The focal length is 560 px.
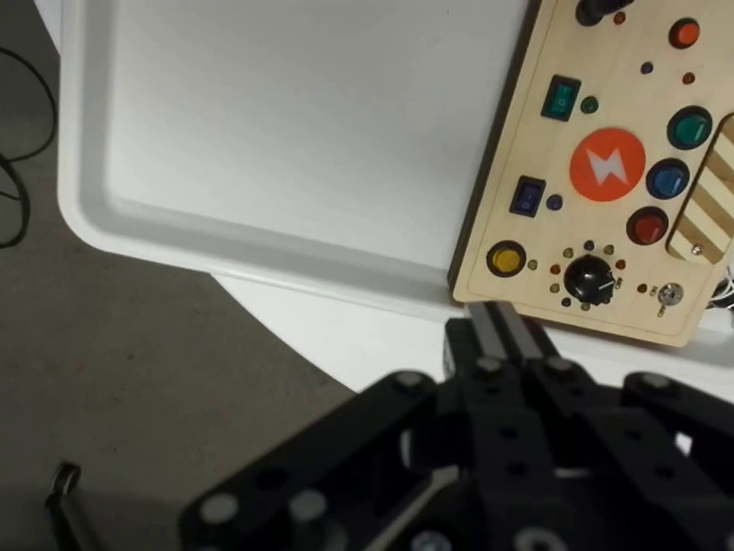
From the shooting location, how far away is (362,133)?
0.328 m

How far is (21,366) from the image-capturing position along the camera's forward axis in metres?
1.216

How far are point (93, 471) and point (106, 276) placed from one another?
51.1cm

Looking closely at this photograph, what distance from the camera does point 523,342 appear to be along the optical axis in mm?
144

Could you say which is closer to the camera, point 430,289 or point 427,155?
point 427,155

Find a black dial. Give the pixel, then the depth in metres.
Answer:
(589, 280), 0.325 metres

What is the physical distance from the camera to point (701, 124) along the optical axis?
0.936 feet

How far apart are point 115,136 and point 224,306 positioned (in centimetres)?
86.6

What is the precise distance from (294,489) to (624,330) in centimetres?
30.3

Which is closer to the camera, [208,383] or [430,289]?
[430,289]

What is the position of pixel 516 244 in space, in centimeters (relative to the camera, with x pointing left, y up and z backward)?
(-8.7, 1.8, -32.4)

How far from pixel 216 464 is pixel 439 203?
1183 mm

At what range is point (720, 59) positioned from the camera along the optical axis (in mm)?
280

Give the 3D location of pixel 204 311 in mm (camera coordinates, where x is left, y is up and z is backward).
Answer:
(337, -75, -1178)

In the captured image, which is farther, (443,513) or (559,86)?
(559,86)

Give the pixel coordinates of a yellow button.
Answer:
[508, 259]

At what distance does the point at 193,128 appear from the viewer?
332 mm

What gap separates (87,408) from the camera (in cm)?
126.2

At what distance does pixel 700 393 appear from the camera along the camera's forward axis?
0.118 m
